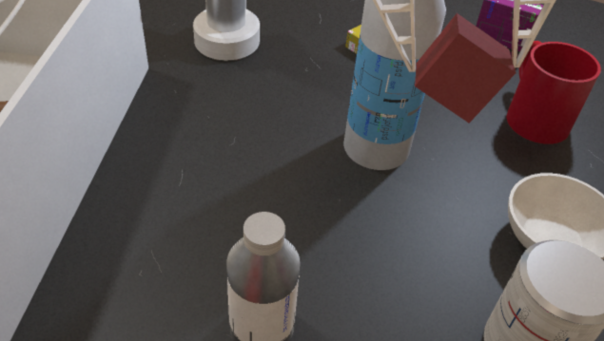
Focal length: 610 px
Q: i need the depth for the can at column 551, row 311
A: Roughly 449 millimetres.
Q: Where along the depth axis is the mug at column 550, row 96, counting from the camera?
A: It's about 684 millimetres away.
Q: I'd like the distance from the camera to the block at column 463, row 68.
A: Maybe 307 millimetres.
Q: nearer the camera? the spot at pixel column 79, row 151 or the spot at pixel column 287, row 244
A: I'd say the spot at pixel column 287, row 244.
